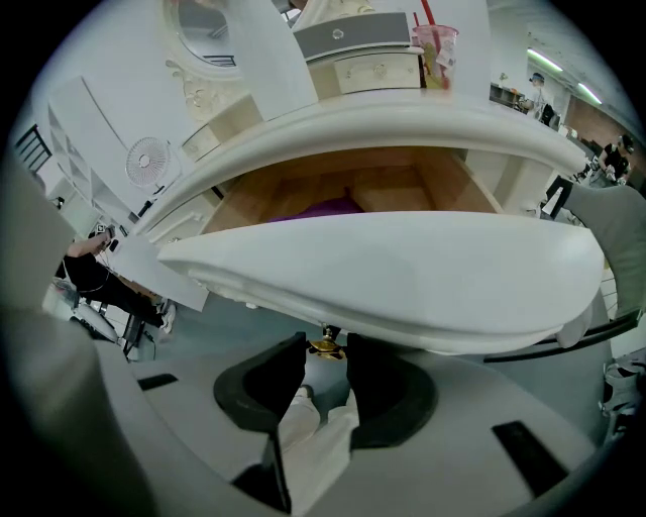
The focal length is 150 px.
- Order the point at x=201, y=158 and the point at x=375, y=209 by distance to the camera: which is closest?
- I'd say the point at x=375, y=209.
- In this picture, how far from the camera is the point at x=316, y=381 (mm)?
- Roughly 596 millimeters.
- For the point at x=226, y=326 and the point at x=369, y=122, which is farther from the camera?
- The point at x=226, y=326 is further away.
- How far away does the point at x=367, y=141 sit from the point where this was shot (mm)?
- 89 millimeters or so.
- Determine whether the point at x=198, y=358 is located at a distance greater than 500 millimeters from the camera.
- Yes.
